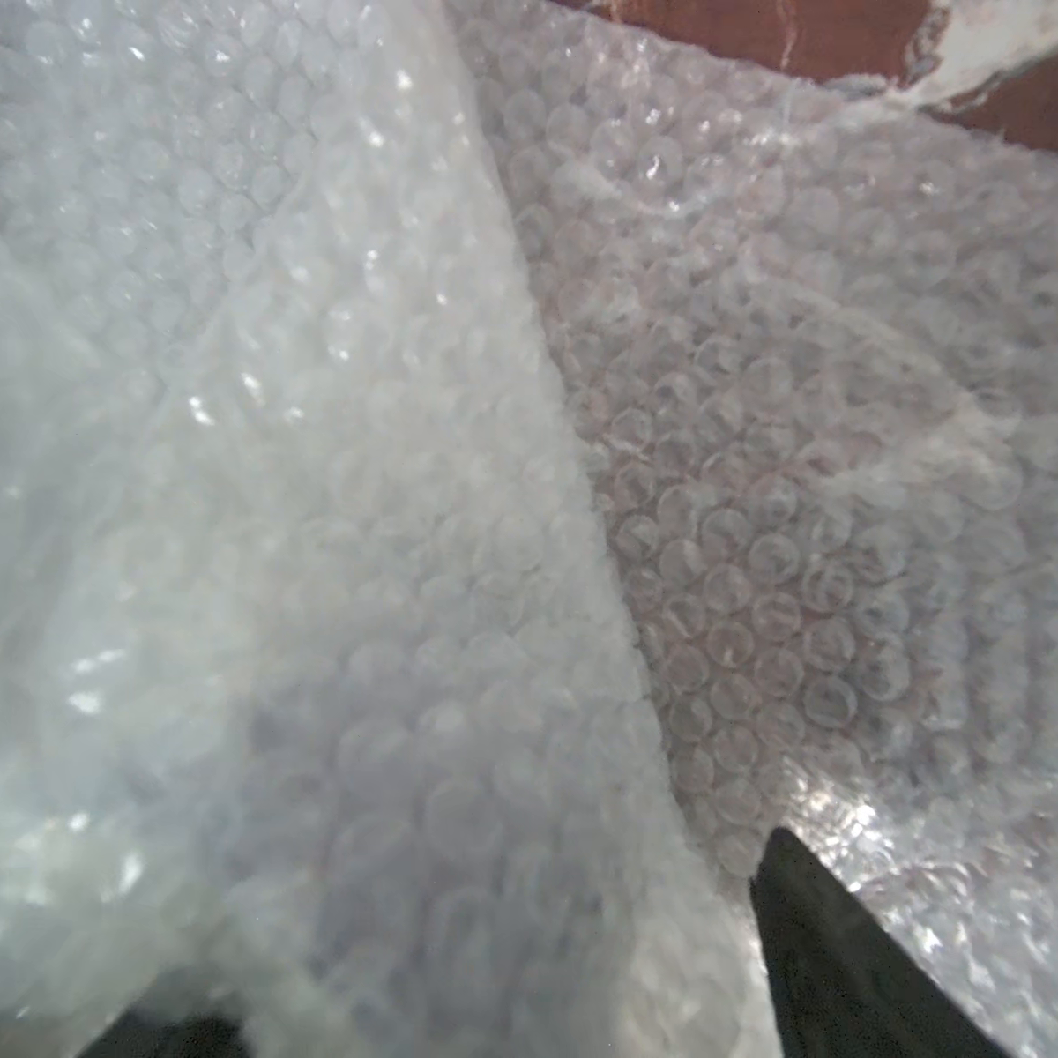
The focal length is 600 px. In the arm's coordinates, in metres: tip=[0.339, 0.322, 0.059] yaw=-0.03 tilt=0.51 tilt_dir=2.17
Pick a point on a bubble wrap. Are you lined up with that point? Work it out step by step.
Bubble wrap: pixel (984, 416)
Spot straight below the gripper: (600, 747)
Gap right in the image ≈ 0.070 m
Gap up in the image ≈ 0.067 m
Image right, in the arm's axes = (cos(yaw), sin(yaw)) = (cos(-0.03), sin(-0.03)) = (1.000, -0.030)
Image up, in the arm's axes = (-sin(yaw), cos(yaw)) = (0.030, 1.000)
Move = gap right · image right + gap up · image up = 0.070 · (1.000, -0.030) + 0.067 · (0.030, 1.000) = (0.072, 0.065) m
Target = tip + move = (0.339, 0.322) + (0.072, 0.065) = (0.411, 0.387) m
Length of the move = √(0.072² + 0.065²) = 0.097 m
Lined up (within 0.02 m)? 0.097 ≥ 0.02, so no
